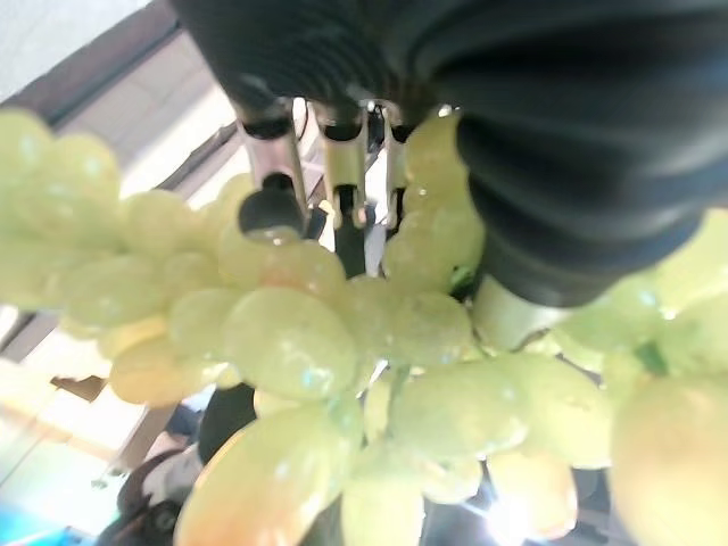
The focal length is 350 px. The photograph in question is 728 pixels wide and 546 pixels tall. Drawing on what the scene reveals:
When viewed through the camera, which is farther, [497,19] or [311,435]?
[311,435]

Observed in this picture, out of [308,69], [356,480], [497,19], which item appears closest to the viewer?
[497,19]

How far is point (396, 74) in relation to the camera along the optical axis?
2.55 inches

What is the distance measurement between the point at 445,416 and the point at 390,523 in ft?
0.13

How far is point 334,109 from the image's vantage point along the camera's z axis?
0.295 feet

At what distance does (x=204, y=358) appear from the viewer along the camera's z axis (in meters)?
0.08

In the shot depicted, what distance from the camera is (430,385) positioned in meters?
0.08

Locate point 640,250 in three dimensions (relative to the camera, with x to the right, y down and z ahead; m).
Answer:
(0.043, -0.007, 0.057)

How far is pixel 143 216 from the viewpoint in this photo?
9.2 centimetres

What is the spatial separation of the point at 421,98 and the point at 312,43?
23 millimetres

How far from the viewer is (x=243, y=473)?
2.93 inches

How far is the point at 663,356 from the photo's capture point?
0.236ft

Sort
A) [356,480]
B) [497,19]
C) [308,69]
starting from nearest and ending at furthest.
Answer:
[497,19] → [308,69] → [356,480]

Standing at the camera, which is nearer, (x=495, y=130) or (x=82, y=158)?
(x=495, y=130)

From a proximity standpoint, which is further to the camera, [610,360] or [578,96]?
[610,360]

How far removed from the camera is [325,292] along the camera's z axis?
0.08 m

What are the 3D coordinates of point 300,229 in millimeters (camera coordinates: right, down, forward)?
(-16, -16, 86)

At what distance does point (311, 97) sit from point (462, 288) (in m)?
0.06

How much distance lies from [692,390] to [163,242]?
11.9cm

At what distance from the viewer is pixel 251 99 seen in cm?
8.2

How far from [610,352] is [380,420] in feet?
0.18

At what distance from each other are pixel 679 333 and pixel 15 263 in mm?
139

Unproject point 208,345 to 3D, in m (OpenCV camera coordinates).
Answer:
(-0.036, 0.011, 0.080)
